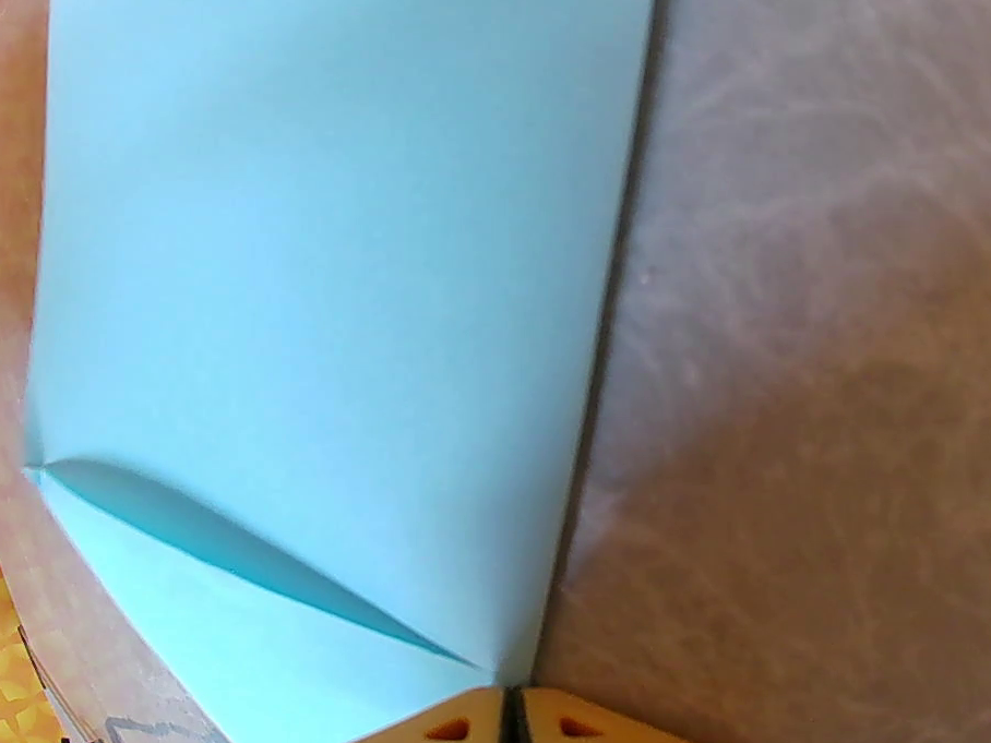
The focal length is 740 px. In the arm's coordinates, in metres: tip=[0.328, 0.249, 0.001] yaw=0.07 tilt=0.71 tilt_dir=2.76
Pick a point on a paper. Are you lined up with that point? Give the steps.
Paper: at (347, 32)
Where the gripper would land if lowered vertically: (515, 688)
Gap right in the picture ≈ -0.016 m
Gap up in the picture ≈ 0.083 m
Picture right, in the arm's axes = (cos(yaw), sin(yaw)) = (cos(0.07), sin(0.07)) = (0.998, 0.070)
Picture up, in the arm's axes = (-sin(yaw), cos(yaw)) = (-0.070, 0.998)
Move = gap right * picture right + gap up * picture up = -0.016 * (0.998, 0.070) + 0.083 * (-0.070, 0.998) = (-0.022, 0.082) m
Target = tip + move = (0.328, 0.249) + (-0.022, 0.082) = (0.306, 0.331) m
Distance to move = sqrt((-0.022)^2 + 0.082^2) = 0.085 m
Lined up (within 0.02 m)? 0.085 >= 0.02, so no
